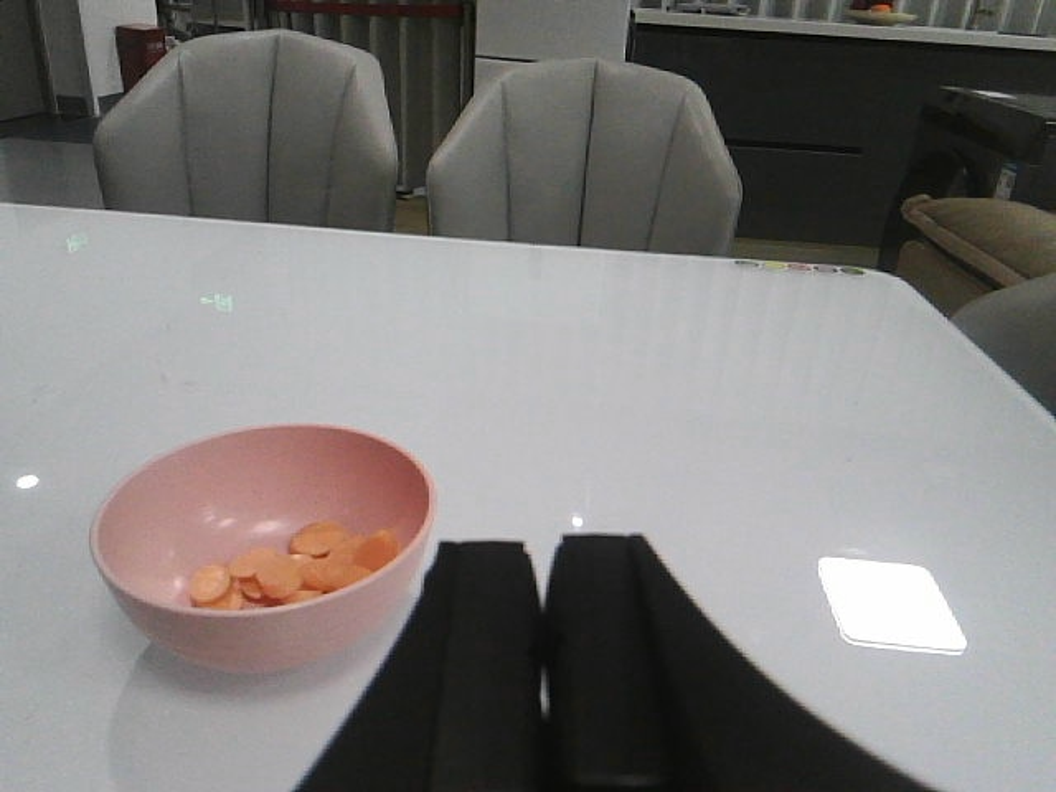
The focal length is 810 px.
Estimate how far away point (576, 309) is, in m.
0.729
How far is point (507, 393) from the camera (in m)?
0.571
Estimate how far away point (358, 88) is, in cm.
131.4
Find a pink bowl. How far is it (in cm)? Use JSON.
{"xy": [221, 495], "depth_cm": 37.6}
